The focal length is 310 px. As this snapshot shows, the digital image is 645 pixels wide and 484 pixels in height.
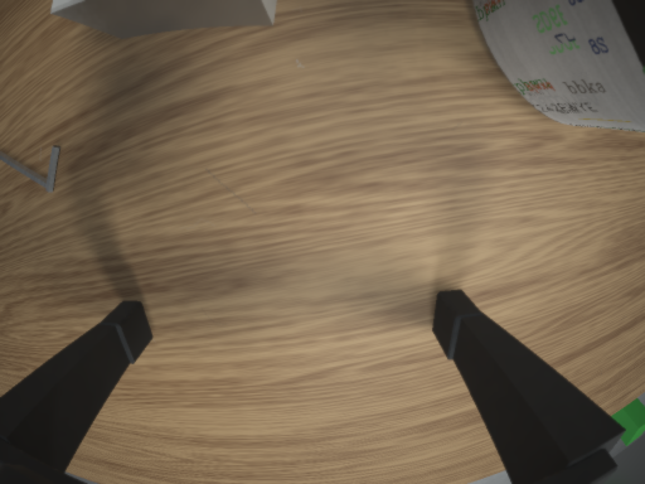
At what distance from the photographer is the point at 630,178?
85 mm

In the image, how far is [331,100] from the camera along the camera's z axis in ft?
0.265

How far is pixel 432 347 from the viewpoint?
0.109m

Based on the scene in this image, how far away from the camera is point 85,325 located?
10.8 centimetres

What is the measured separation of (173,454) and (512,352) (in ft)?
0.612

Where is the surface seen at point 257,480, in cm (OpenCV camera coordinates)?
(-4.0, 14.6, 14.6)

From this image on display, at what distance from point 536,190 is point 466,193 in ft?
0.095

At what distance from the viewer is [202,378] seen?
0.378ft

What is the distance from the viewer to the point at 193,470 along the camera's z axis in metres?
0.146

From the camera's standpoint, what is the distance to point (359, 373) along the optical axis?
11.3 cm

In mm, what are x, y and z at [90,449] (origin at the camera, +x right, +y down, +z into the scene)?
(-179, 160, 151)

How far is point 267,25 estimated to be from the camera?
0.073 meters

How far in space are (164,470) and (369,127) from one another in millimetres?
233
